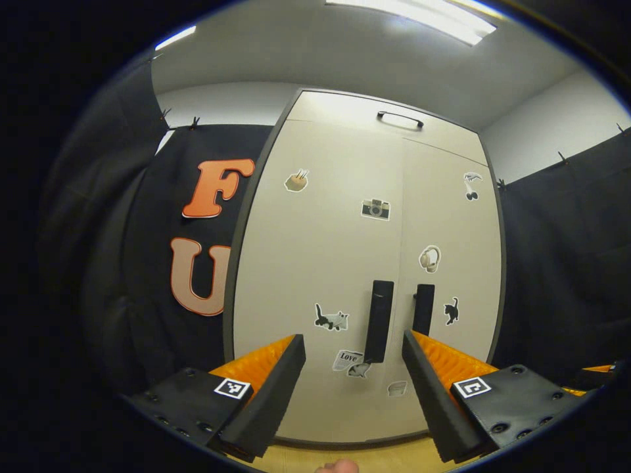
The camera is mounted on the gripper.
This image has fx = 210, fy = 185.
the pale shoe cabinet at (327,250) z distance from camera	31.0 cm
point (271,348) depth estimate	12.2 cm
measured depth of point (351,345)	27.2 cm
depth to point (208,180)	78.2 cm
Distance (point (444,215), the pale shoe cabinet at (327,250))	22.0 cm
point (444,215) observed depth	32.1 cm
